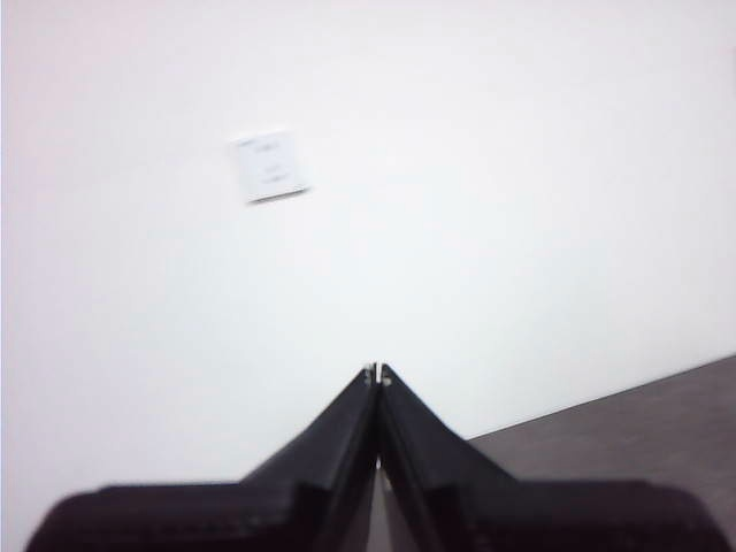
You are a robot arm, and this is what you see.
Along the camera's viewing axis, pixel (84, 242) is 73.6 centimeters out.
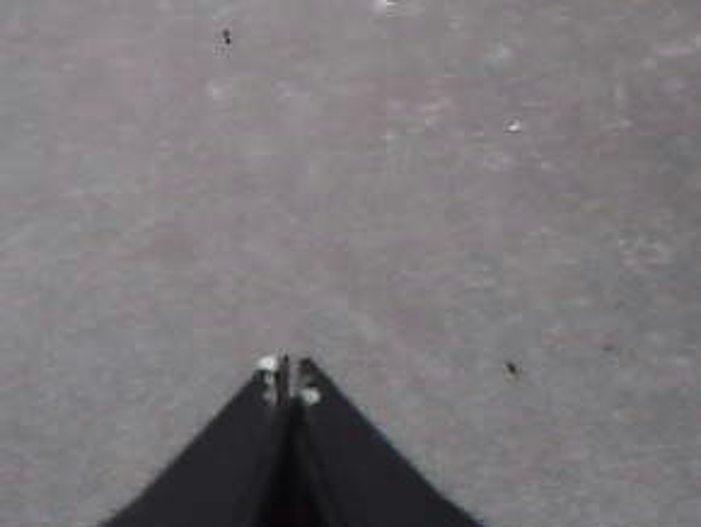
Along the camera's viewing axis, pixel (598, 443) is 29.0 centimeters out.
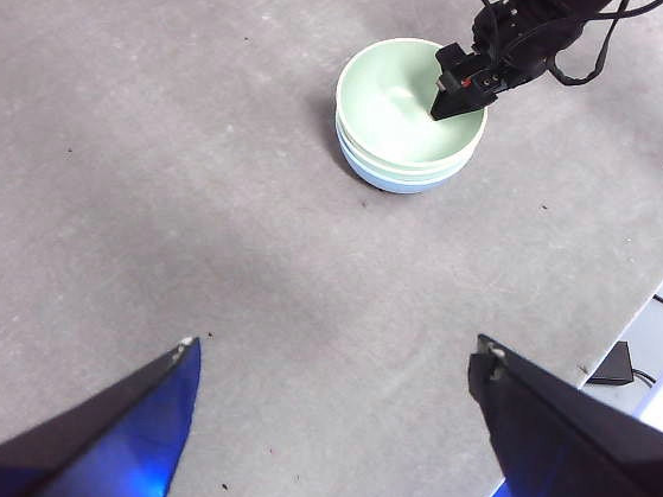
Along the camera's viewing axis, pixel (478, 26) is 44.6 centimeters out.
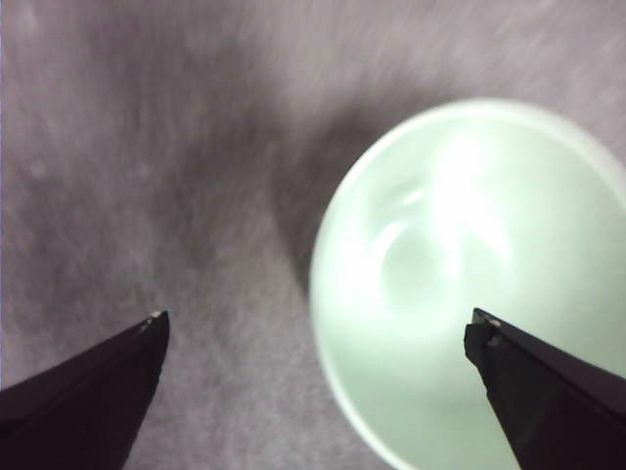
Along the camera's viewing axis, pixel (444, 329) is 20.9 centimeters out.
